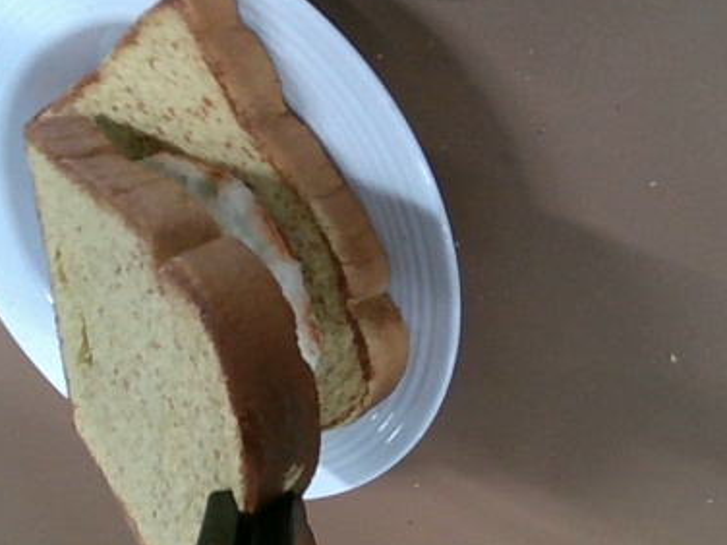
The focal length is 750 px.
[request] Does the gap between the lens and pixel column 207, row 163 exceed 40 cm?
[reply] no
